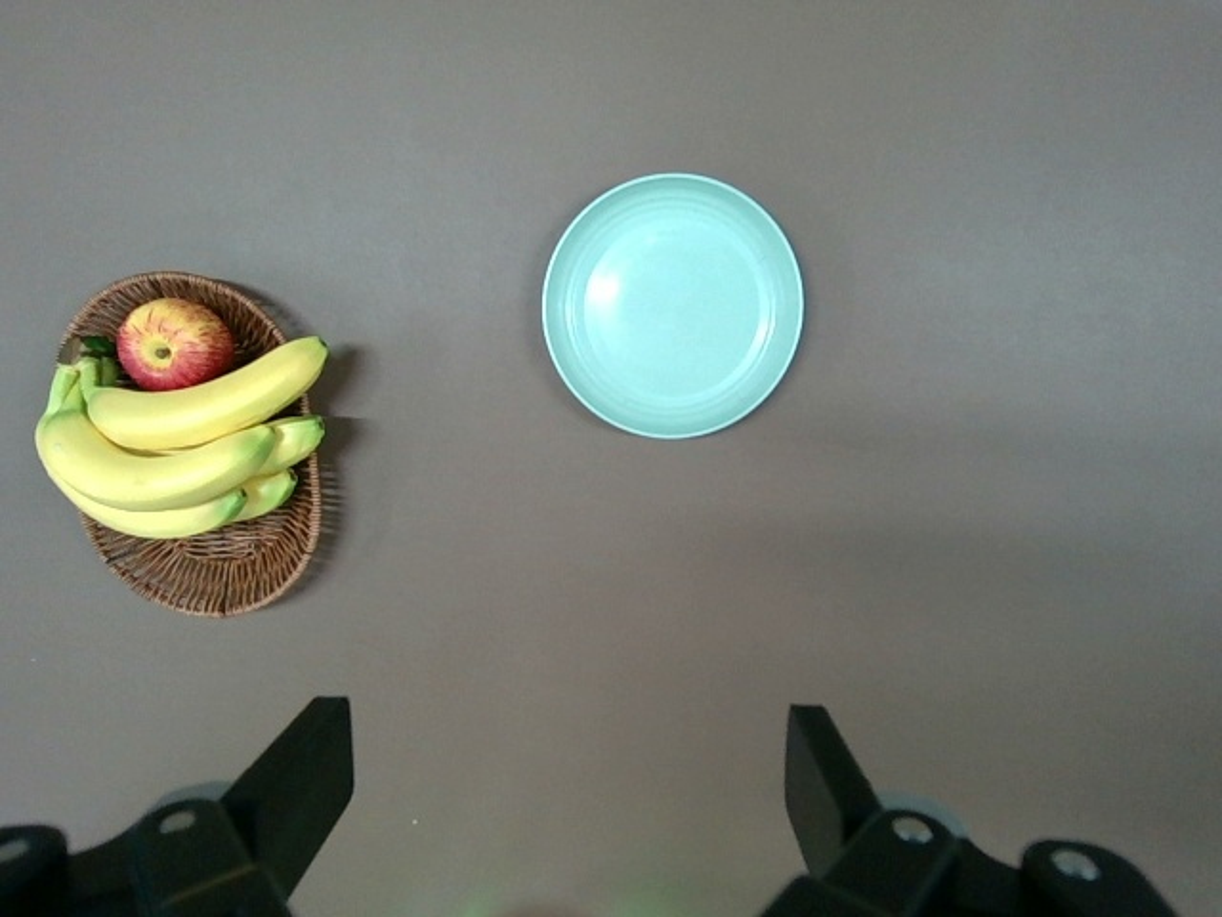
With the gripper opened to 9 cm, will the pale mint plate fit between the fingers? no
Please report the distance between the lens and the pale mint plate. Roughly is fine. 58 cm
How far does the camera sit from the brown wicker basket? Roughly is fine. 63 cm
